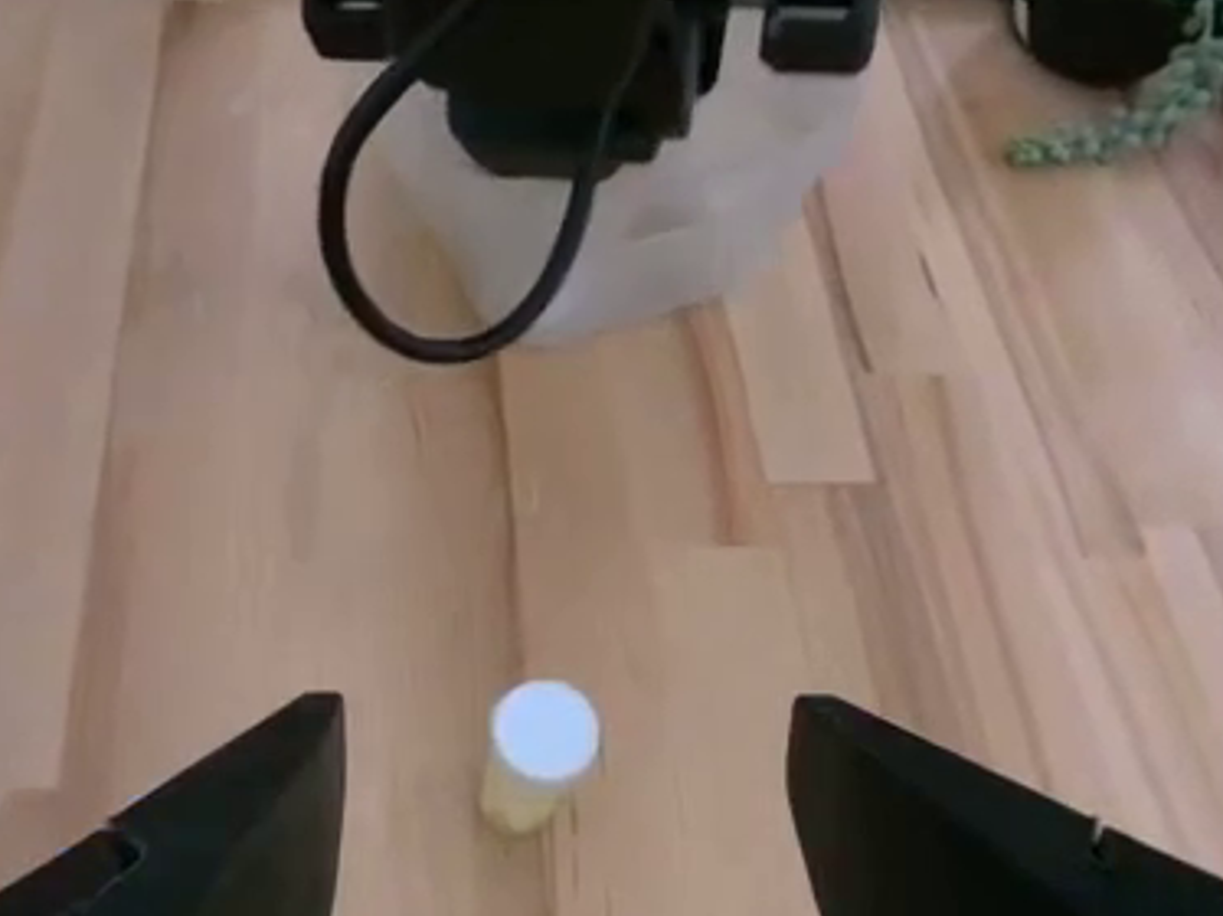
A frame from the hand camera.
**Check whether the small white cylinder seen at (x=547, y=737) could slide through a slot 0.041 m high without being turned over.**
No

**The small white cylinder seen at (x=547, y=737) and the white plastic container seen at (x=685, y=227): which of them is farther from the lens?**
The white plastic container

